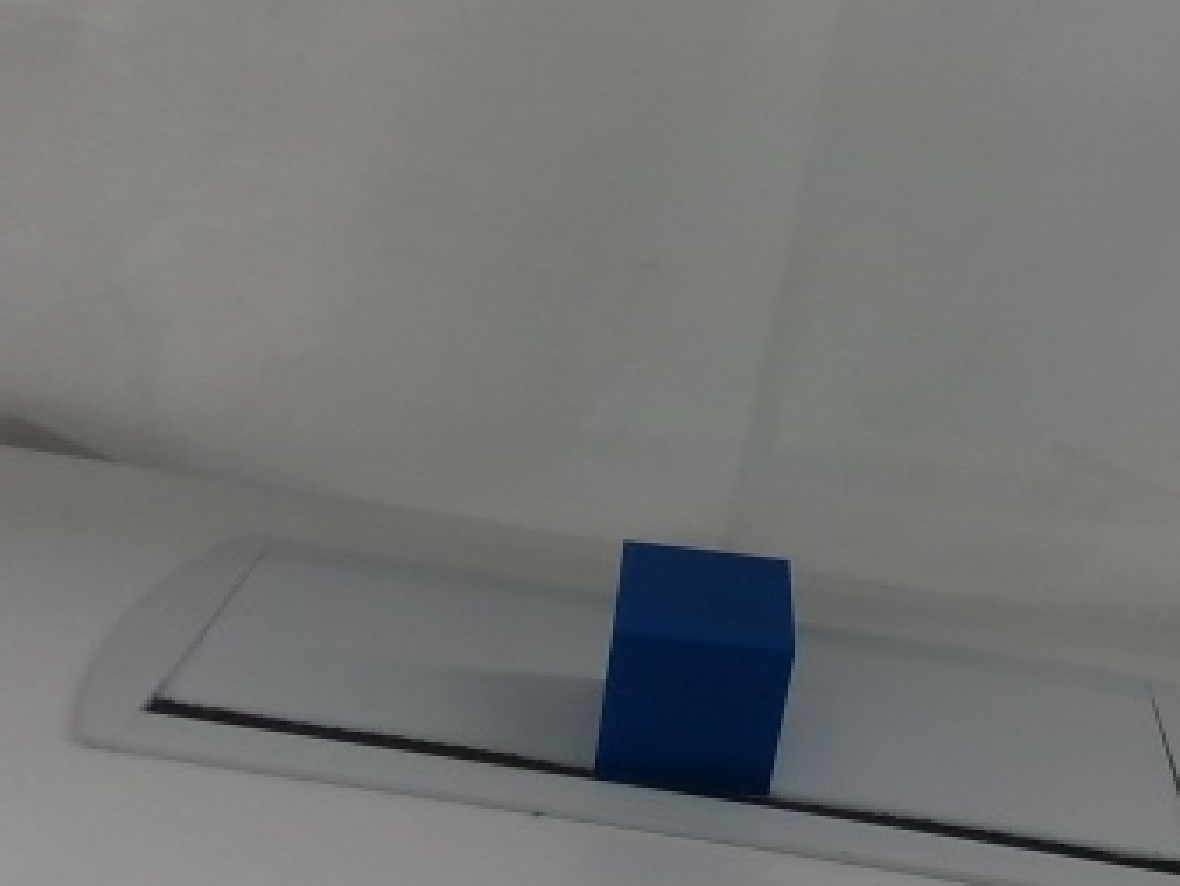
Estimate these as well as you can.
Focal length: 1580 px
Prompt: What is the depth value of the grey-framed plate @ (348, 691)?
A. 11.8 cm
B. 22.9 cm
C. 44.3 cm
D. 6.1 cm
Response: C.

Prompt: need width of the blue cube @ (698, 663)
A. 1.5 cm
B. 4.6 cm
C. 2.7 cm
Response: B.

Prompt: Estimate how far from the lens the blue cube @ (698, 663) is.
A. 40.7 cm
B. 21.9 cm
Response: A.

